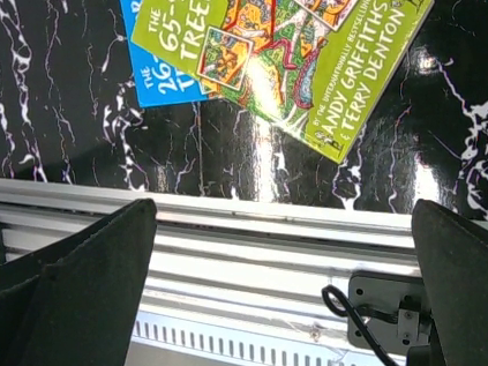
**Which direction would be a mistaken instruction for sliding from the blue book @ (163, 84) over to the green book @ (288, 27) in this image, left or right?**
Left.

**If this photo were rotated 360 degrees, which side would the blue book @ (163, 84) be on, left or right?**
Left.

